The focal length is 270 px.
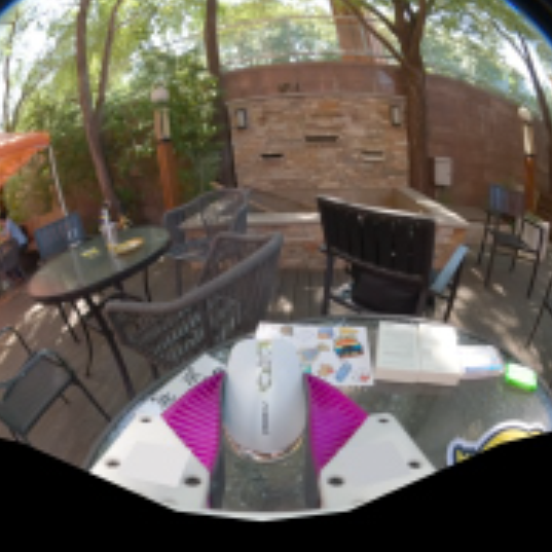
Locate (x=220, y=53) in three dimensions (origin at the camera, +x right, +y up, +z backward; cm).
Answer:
(-81.1, 348.4, -305.2)

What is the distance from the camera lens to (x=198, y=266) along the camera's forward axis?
2.464m

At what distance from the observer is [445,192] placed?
3641 mm

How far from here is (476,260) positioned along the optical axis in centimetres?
229.0

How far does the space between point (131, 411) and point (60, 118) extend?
5.070m

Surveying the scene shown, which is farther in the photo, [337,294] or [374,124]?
[374,124]

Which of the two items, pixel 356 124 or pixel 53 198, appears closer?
pixel 356 124

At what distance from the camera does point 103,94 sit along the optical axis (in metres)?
2.774

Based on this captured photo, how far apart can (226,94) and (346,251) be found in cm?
374.1

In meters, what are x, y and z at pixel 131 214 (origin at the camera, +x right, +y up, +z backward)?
(-2.494, 1.076, -4.106)

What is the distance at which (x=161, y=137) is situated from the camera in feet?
9.023

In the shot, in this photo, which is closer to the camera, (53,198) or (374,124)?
(374,124)

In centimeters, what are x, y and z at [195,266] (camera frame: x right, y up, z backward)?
(-76.3, 9.0, -250.1)

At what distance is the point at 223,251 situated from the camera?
1.233m

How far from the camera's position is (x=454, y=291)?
1.151m

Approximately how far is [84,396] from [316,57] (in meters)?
4.692

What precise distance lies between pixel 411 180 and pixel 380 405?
13.059ft

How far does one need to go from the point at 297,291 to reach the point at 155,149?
110.14 inches

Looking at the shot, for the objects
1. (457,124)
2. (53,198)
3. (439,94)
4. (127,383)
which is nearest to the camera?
(127,383)

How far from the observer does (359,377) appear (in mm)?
391

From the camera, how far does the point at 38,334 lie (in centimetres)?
163.6

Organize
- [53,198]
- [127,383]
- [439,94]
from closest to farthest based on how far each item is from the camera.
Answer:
[127,383]
[439,94]
[53,198]

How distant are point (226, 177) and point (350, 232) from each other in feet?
10.546
